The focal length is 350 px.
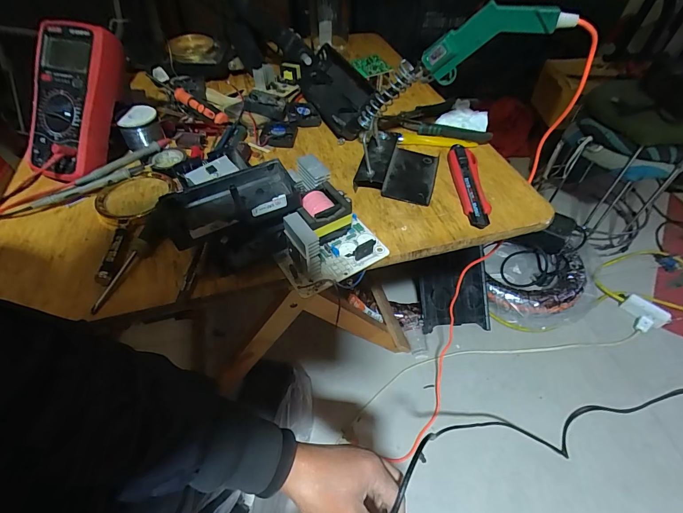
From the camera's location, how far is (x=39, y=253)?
377mm

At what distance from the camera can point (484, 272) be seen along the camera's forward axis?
964 millimetres

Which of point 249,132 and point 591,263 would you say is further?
point 591,263

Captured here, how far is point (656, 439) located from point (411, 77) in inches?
35.71

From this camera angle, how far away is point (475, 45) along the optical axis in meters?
0.37

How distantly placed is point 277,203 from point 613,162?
978 mm

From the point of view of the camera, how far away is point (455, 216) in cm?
42.7

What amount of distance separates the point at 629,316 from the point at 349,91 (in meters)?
0.95

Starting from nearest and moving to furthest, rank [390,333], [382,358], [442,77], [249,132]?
[442,77], [249,132], [390,333], [382,358]

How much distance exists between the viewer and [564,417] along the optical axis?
2.582ft

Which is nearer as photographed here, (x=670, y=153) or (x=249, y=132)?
(x=249, y=132)

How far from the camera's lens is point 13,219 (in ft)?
1.34

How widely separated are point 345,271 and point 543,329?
77.4 cm

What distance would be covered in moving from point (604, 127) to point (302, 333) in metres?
0.94

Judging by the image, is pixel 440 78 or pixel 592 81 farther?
pixel 592 81

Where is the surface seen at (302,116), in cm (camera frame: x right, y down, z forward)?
(-6.0, -21.5, 54.6)

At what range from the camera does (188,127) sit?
0.51 meters

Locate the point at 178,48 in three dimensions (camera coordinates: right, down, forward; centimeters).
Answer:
(-28.5, -36.5, 62.1)

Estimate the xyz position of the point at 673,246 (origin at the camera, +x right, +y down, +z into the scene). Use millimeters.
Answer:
(1049, -31, 1118)

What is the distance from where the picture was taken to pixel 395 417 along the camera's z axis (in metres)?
0.79

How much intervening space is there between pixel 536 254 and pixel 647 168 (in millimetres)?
330

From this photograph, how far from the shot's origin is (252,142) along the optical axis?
520 millimetres

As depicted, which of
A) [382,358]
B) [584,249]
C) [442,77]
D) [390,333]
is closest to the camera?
[442,77]
